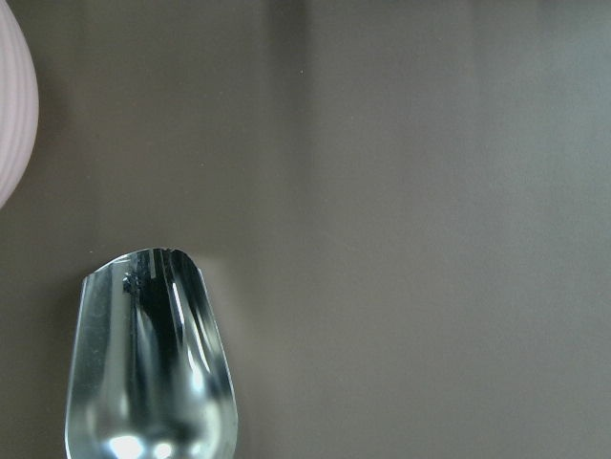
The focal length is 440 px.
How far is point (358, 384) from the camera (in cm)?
28.0
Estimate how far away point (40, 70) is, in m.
0.269
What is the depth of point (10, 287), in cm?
27.7
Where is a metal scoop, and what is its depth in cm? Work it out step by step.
Pixel: (151, 389)
Opposite edges: (73, 353), (223, 353)
Size in the image = 223 - 73 = 150 px
Physical size ≈ 8.4 cm
Distance from the camera = focal length · physical size / size in the image = 440 · 8.4 / 150 = 24.6 cm
